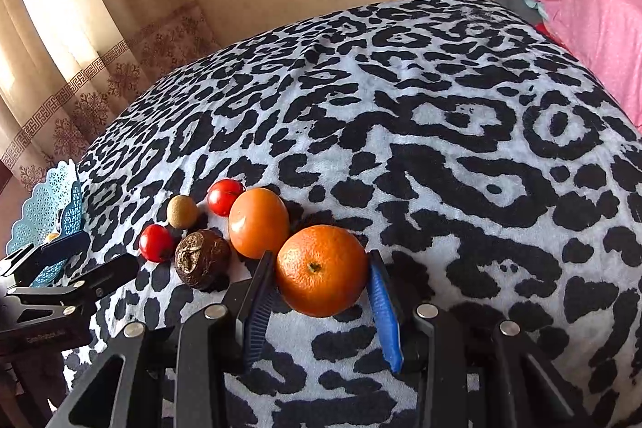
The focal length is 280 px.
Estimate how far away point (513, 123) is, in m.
0.163
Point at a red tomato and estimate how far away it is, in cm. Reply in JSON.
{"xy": [223, 192], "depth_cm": 18.4}
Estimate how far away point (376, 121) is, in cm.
20.9
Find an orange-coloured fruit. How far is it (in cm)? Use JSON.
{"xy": [322, 261], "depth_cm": 10.2}
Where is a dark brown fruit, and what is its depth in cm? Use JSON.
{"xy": [203, 252], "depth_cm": 15.6}
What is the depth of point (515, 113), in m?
0.168
